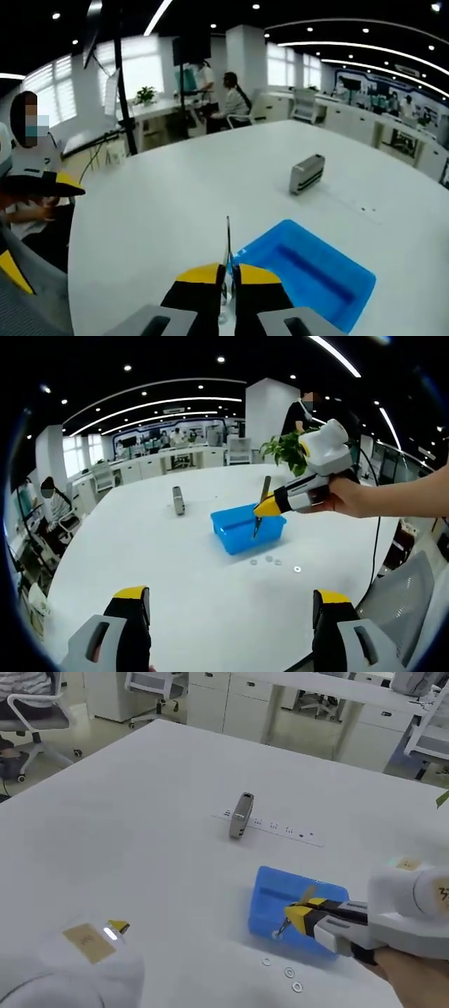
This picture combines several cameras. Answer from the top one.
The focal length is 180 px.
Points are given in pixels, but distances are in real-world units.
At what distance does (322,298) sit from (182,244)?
234 millimetres

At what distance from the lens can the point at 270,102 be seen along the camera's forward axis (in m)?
3.152

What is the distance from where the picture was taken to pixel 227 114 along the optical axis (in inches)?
85.41

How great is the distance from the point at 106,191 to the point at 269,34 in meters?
5.338

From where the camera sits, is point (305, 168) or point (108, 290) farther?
point (305, 168)

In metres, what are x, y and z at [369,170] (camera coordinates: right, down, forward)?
(0.499, 0.000, 0.467)

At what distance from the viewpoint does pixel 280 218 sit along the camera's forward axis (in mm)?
322

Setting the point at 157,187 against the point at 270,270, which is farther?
the point at 157,187

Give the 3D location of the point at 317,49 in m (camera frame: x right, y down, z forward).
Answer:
(3.189, -4.172, 4.569)

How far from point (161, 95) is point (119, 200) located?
4.024 meters

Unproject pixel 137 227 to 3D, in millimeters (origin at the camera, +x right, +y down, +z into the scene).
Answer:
(-171, 114, 309)

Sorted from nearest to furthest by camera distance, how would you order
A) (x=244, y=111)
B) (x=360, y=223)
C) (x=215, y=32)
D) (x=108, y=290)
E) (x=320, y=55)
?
(x=108, y=290)
(x=360, y=223)
(x=244, y=111)
(x=215, y=32)
(x=320, y=55)

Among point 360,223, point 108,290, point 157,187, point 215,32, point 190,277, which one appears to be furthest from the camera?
point 215,32

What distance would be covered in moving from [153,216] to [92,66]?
4245 mm

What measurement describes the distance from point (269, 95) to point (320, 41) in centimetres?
270.9

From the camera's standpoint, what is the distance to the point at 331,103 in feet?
7.230

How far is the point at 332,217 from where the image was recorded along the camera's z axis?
0.307 metres

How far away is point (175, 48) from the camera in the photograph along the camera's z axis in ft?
5.241

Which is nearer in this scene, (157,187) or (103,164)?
(157,187)

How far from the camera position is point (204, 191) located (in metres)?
0.412

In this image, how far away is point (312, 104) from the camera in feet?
7.846

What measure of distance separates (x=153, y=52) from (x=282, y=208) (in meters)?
4.377

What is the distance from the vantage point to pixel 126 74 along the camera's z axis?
122.84 inches
